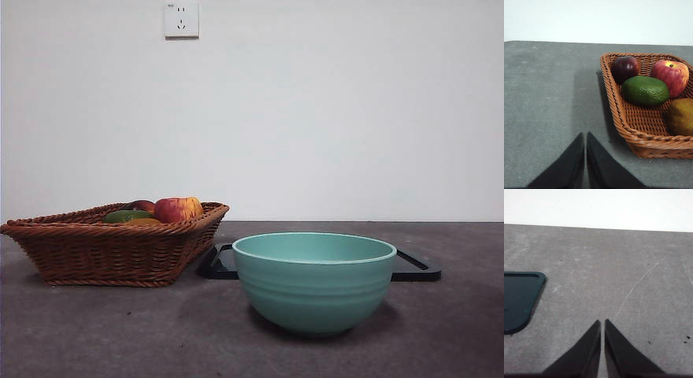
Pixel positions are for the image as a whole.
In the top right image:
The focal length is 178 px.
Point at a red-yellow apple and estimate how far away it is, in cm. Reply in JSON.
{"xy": [669, 75], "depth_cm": 33.4}
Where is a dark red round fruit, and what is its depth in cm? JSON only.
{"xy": [625, 68], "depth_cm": 37.8}
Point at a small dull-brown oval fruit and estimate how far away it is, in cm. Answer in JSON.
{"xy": [687, 117], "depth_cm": 25.2}
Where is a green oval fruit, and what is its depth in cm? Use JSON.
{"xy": [645, 90], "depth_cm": 31.0}
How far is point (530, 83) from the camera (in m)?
0.414
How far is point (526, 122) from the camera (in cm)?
30.2
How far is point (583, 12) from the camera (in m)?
0.643
